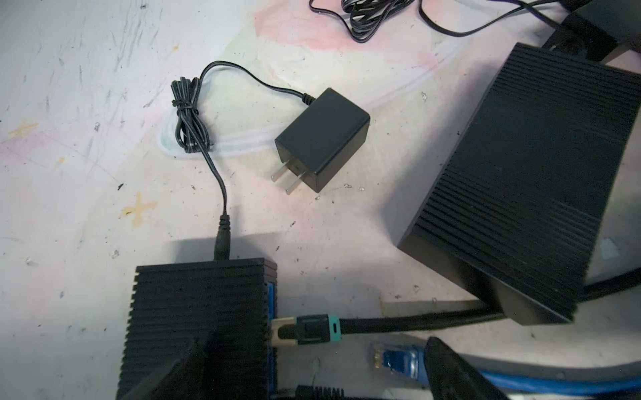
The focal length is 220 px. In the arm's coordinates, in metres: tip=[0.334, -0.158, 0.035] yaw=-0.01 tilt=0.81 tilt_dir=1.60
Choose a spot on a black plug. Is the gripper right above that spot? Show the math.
Black plug: at (305, 329)
Spot straight below the gripper: (310, 343)
Gap right in the picture ≈ -0.002 m
Gap up in the picture ≈ 0.006 m
Picture right, in the arm's axes = (cos(yaw), sin(yaw)) = (cos(-0.01), sin(-0.01)) = (1.000, -0.010)
Picture up, in the arm's axes = (-sin(yaw), cos(yaw)) = (0.010, 1.000)
Move = gap right × picture right + gap up × picture up = -0.002 × (1.000, -0.010) + 0.006 × (0.010, 1.000) = (-0.002, 0.006) m
Target = tip + move = (0.334, -0.158) + (-0.002, 0.006) = (0.332, -0.152) m
Distance to move = √((-0.002)² + 0.006²) = 0.006 m
Lined up (within 0.02 m)? 0.006 < 0.02, so yes
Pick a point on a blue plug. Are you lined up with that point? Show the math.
Blue plug: at (394, 360)
Spot straight below the gripper: (310, 343)
Gap right in the picture ≈ 0.041 m
Gap up in the picture ≈ -0.009 m
Picture right, in the arm's axes = (cos(yaw), sin(yaw)) = (cos(-0.01), sin(-0.01)) = (1.000, -0.010)
Picture up, in the arm's axes = (-sin(yaw), cos(yaw)) = (0.010, 1.000)
Move = gap right × picture right + gap up × picture up = 0.041 × (1.000, -0.010) + (-0.009) × (0.010, 1.000) = (0.041, -0.009) m
Target = tip + move = (0.334, -0.158) + (0.041, -0.009) = (0.375, -0.167) m
Distance to move = √(0.041² + (-0.009)²) = 0.042 m
Lined up (within 0.02 m)? 0.042 ≥ 0.02, so no
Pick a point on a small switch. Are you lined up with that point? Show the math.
Small switch: at (201, 304)
Spot straight below the gripper: (310, 343)
Gap right in the picture ≈ -0.050 m
Gap up in the picture ≈ 0.017 m
Picture right, in the arm's axes = (cos(yaw), sin(yaw)) = (cos(-0.01), sin(-0.01)) = (1.000, -0.010)
Picture up, in the arm's axes = (-sin(yaw), cos(yaw)) = (0.010, 1.000)
Move = gap right × picture right + gap up × picture up = -0.050 × (1.000, -0.010) + 0.017 × (0.010, 1.000) = (-0.050, 0.018) m
Target = tip + move = (0.334, -0.158) + (-0.050, 0.018) = (0.284, -0.140) m
Distance to move = √((-0.050)² + 0.018²) = 0.053 m
Lined up (within 0.02 m)? 0.053 ≥ 0.02, so no
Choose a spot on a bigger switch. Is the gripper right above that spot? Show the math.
Bigger switch: at (519, 173)
Spot straight below the gripper: (310, 343)
Gap right in the picture ≈ 0.104 m
Gap up in the picture ≈ 0.072 m
Picture right, in the arm's axes = (cos(yaw), sin(yaw)) = (cos(-0.01), sin(-0.01)) = (1.000, -0.010)
Picture up, in the arm's axes = (-sin(yaw), cos(yaw)) = (0.010, 1.000)
Move = gap right × picture right + gap up × picture up = 0.104 × (1.000, -0.010) + 0.072 × (0.010, 1.000) = (0.105, 0.071) m
Target = tip + move = (0.334, -0.158) + (0.105, 0.071) = (0.439, -0.087) m
Distance to move = √(0.105² + 0.071²) = 0.127 m
Lined up (within 0.02 m)? 0.127 ≥ 0.02, so no
